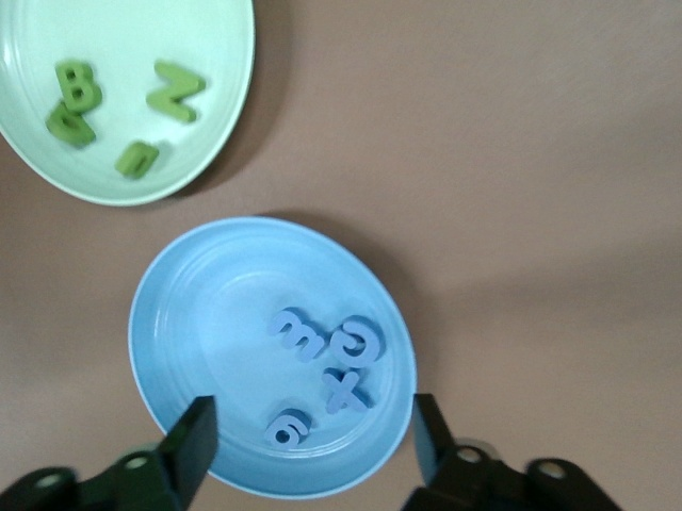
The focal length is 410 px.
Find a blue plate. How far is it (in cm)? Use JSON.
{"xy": [191, 319], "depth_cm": 28.6}
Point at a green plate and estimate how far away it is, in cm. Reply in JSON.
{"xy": [217, 127], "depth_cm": 25.2}
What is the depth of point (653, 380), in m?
0.234
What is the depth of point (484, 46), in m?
0.219
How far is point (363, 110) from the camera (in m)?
0.240
